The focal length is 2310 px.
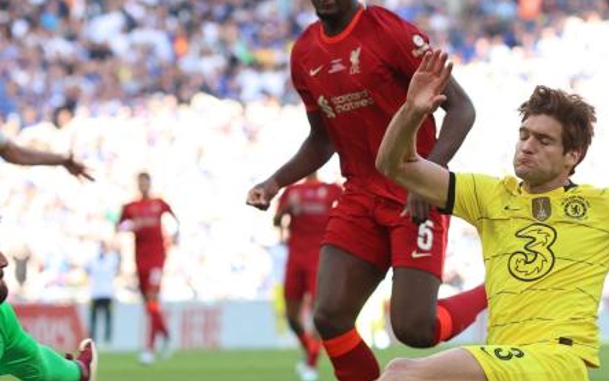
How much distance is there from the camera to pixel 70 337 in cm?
3502

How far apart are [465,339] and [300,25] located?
9.27 m

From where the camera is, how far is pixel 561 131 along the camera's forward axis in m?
9.03

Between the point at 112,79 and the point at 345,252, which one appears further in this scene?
the point at 112,79

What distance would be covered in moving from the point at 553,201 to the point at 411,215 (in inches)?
39.4

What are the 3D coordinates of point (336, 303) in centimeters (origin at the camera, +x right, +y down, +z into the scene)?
(16, 57, 1173)

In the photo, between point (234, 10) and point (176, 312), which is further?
point (234, 10)

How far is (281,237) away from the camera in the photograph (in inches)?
1342

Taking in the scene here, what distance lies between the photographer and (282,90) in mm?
41534

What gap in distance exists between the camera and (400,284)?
1152 centimetres

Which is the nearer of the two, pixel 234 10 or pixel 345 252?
pixel 345 252

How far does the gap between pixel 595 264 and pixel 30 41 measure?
33.0 meters

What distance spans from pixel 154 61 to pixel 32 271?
22.7ft

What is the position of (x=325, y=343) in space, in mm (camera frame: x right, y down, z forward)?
(106, 788, 11906)

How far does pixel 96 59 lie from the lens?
137 feet

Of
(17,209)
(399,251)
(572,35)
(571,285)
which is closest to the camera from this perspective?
(571,285)

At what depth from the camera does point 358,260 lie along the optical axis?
11.7 meters

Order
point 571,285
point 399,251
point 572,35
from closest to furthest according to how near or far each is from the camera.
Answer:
point 571,285 → point 399,251 → point 572,35

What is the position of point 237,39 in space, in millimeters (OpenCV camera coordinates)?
(-1251, -2810, 43009)

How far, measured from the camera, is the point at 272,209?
35.4 meters

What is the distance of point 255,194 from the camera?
36.1 ft

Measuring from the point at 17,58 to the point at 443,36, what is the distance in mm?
8597

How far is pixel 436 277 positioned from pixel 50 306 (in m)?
23.7
